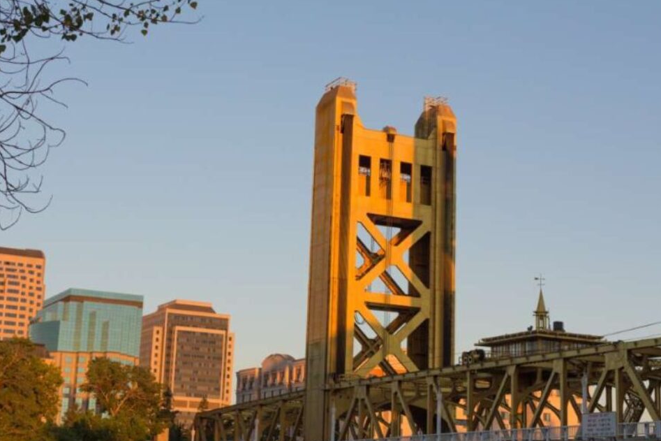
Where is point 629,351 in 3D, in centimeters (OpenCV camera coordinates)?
(1355, 595, 5414)

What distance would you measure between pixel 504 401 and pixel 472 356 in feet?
26.3

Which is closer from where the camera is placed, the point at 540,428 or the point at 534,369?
the point at 540,428

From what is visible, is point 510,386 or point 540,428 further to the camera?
point 510,386

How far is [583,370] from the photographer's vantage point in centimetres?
6019

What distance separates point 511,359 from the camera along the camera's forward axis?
62335mm

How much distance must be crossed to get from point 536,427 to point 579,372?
860 centimetres

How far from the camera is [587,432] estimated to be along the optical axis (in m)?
49.4

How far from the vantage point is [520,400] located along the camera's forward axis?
63.2 m

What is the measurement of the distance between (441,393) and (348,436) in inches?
497

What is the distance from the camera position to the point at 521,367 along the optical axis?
62.9 m

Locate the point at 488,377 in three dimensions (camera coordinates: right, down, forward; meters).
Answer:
(9.32, 9.27, 70.64)

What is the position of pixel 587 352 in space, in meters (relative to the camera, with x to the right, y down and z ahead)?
(12.07, 6.20, 56.13)

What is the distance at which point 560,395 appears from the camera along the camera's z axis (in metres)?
59.1

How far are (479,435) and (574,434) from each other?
257 inches

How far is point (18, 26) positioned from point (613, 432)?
3696 cm

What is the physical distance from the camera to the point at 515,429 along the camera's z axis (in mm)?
55436

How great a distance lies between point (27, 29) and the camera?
17138 mm

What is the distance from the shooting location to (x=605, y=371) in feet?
180

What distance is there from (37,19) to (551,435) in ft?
131
